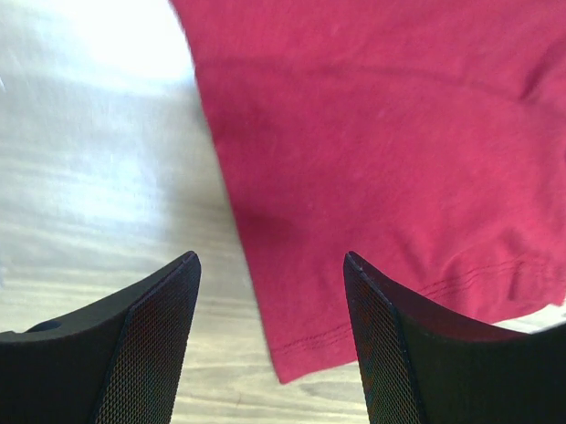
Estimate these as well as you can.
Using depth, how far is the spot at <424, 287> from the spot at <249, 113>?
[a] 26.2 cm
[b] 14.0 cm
b

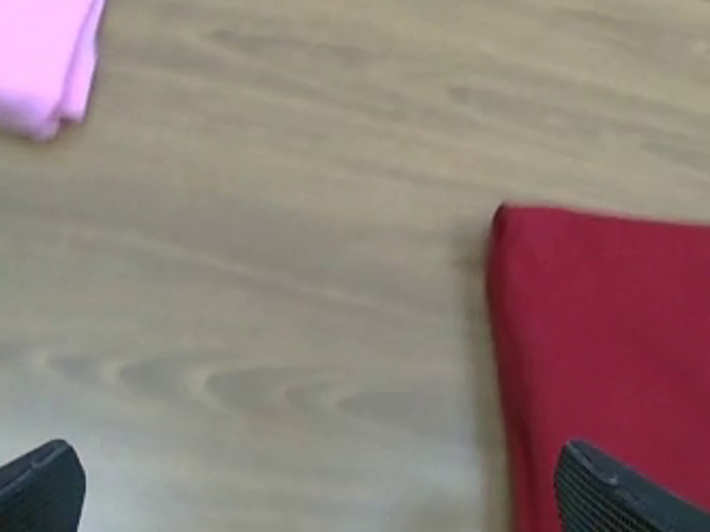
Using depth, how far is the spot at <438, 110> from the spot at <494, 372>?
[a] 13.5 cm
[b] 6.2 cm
a

